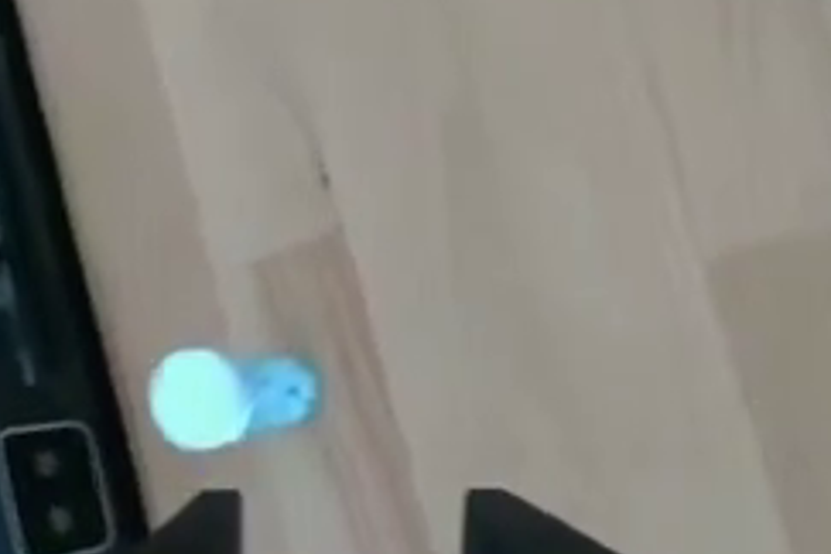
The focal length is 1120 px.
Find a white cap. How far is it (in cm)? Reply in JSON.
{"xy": [200, 394], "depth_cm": 29.2}
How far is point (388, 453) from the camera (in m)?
0.331
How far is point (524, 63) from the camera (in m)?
0.312
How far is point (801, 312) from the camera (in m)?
0.281
